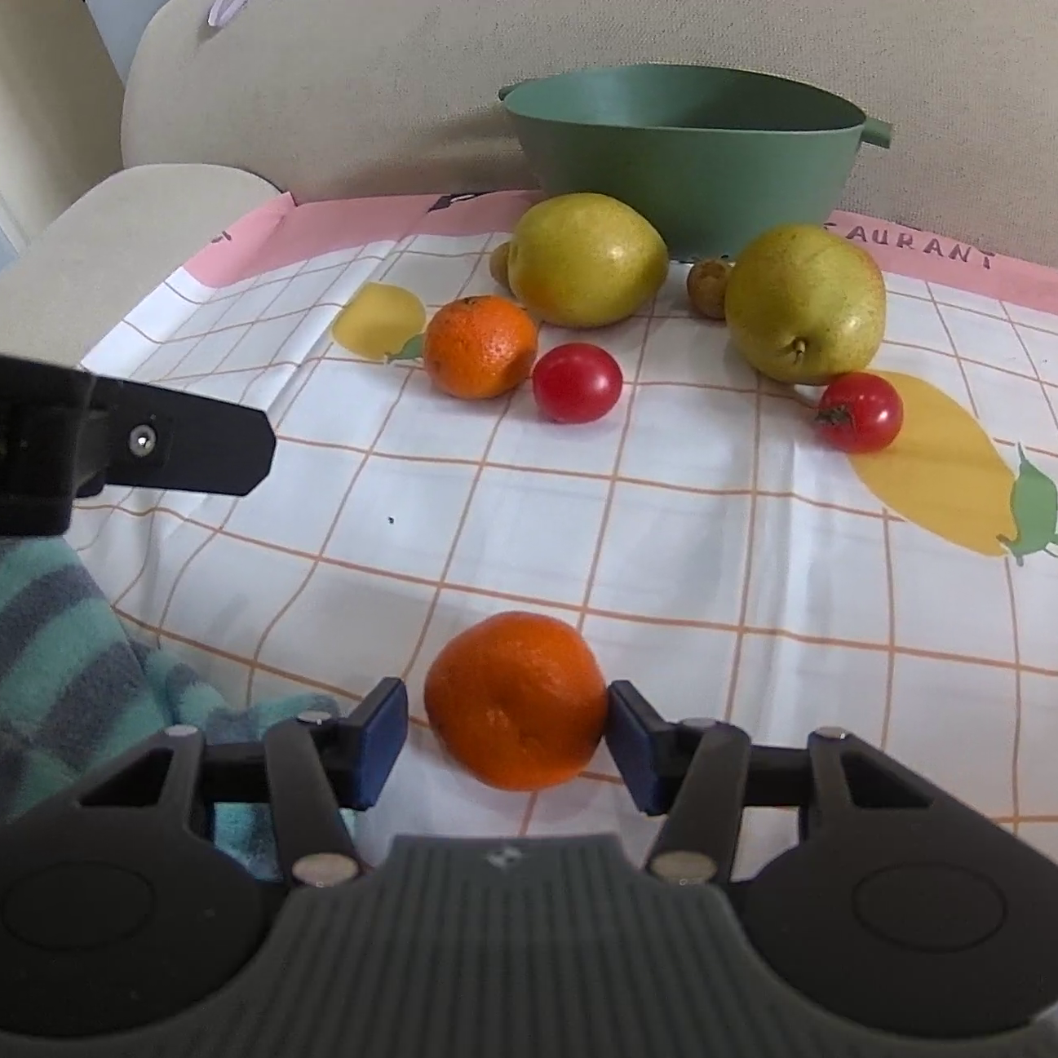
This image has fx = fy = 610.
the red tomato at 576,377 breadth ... 3.2 cm
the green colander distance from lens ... 19.9 cm
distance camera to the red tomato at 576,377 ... 20.8 cm
